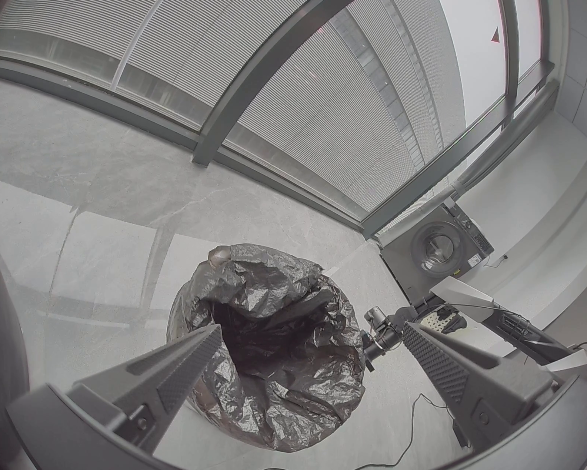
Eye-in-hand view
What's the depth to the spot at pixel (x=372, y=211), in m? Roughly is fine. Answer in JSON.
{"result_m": 1.59}
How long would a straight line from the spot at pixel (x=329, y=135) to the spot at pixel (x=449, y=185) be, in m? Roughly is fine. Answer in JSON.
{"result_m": 1.39}
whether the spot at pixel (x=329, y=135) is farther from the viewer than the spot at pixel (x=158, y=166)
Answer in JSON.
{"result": true}
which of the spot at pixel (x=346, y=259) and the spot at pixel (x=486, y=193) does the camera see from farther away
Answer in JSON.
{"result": "spot at pixel (x=486, y=193)"}
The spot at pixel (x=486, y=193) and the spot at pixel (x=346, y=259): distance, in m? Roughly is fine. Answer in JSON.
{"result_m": 1.56}
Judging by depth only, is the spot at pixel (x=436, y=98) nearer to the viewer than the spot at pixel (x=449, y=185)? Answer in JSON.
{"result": true}
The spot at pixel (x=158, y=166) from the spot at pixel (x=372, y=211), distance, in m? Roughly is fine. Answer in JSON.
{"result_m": 1.55}
